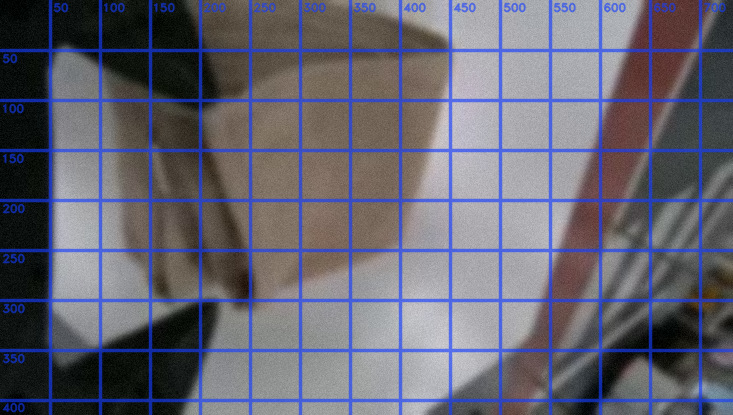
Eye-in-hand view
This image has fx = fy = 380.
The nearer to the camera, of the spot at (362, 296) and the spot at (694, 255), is the spot at (362, 296).
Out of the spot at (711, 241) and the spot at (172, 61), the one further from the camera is the spot at (711, 241).
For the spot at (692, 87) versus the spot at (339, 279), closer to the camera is the spot at (339, 279).
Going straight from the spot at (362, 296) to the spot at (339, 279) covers 5.0 cm.
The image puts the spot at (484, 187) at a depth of 43.1 cm.
